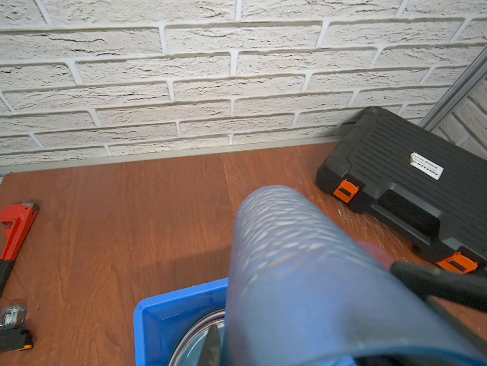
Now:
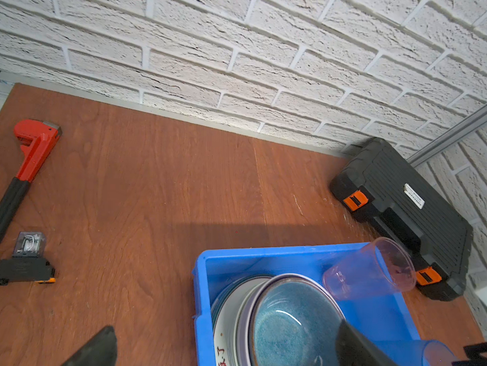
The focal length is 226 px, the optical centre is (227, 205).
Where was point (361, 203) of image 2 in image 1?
[351, 193]
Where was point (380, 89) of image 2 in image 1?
[346, 58]
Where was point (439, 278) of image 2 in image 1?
[474, 265]
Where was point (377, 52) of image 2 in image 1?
[321, 22]
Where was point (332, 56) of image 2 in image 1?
[271, 47]
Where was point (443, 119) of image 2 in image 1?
[453, 59]
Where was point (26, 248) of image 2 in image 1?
[7, 321]
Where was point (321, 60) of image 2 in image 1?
[261, 56]
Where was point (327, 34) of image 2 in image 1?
[254, 29]
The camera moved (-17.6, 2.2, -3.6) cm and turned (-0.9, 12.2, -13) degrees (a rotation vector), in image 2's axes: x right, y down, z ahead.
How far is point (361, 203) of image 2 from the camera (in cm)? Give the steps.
Match in image 1: (351, 193)
Lens distortion: small
With the camera's turn undone = (351, 193) rotated by (0.9, -12.2, 13) degrees = (294, 211)
Shift in x = 294 − 361 = -67 px
Pixels from centre = 294 − 227 = 67 px
Depth = (focal length × move right − pixels from centre × move ahead) / shift = (226 × (-17.6) − 67 × (-3.6)) / (-67) = (-3977.6 − (-241.2)) / (-67) = -3736.4 / (-67) = 55.8 cm
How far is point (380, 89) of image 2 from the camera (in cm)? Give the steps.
Match in image 1: (346, 58)
Lens distortion: small, but non-square pixels can throw off triangulation
Depth ≈ 57.4 cm
